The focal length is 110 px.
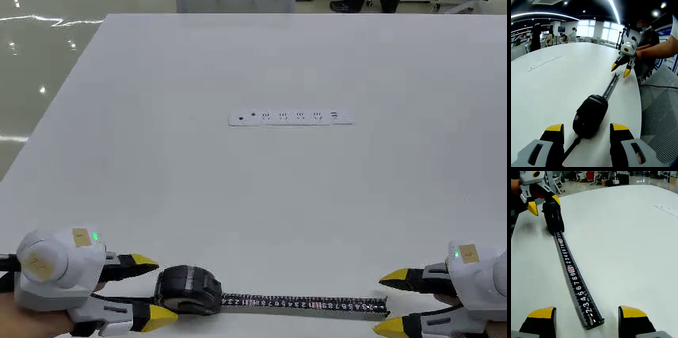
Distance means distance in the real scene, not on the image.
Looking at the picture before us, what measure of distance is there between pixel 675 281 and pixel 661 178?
6.875 meters

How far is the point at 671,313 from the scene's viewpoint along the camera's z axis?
12.7cm

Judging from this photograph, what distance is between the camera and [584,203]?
0.482 metres

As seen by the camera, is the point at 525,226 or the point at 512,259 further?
the point at 525,226

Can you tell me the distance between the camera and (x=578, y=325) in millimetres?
133

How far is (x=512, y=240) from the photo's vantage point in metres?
0.310

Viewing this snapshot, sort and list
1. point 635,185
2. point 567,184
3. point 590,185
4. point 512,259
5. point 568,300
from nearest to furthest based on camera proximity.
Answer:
point 568,300 → point 512,259 → point 635,185 → point 590,185 → point 567,184

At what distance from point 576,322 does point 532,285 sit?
0.357ft

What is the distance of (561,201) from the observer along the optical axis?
0.543m

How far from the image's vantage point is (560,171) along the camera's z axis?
460.8 cm

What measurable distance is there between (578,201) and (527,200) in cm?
28.4

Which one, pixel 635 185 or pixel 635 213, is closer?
pixel 635 213

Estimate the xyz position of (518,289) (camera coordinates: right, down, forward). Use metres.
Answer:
(-0.146, 0.068, 0.177)

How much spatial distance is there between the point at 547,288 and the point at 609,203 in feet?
1.359

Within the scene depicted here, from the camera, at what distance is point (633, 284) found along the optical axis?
0.175 meters

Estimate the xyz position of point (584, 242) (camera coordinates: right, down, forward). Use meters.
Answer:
(-0.023, -0.027, 0.263)

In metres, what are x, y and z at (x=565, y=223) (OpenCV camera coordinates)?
(-0.090, -0.096, 0.342)

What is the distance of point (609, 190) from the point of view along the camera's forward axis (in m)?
0.654

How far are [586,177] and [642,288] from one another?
221.35 inches

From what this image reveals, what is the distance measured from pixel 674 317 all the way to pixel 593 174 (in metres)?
5.371

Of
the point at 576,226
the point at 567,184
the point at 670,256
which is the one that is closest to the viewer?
the point at 670,256

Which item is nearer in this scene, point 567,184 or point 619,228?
point 619,228

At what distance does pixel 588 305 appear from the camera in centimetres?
14.3
